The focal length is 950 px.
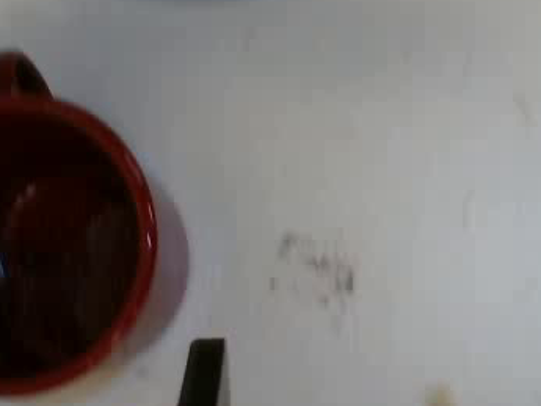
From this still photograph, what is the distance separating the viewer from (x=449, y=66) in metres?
0.394

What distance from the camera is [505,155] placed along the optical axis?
386 millimetres

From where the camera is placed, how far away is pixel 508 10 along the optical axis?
395mm

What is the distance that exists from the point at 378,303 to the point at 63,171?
0.466ft

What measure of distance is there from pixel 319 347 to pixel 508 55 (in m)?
0.143

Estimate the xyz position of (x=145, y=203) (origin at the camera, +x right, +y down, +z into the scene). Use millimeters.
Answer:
(-43, 0, 323)

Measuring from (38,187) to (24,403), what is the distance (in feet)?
0.297

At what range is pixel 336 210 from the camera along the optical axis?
39.1cm

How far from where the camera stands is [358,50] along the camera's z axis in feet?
1.312

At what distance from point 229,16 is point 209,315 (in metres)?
0.129

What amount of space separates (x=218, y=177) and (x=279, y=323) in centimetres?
6.6

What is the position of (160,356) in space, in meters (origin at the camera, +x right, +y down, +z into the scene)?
(-0.045, 0.063, 0.390)

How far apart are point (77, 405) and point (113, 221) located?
0.077 m

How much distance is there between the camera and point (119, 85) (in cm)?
41.1

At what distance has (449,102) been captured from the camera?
39.2 cm

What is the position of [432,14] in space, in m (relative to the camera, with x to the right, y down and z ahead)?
(0.068, -0.079, 0.398)

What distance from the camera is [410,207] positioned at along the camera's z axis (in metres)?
0.388

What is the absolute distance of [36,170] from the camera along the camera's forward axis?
0.393 metres
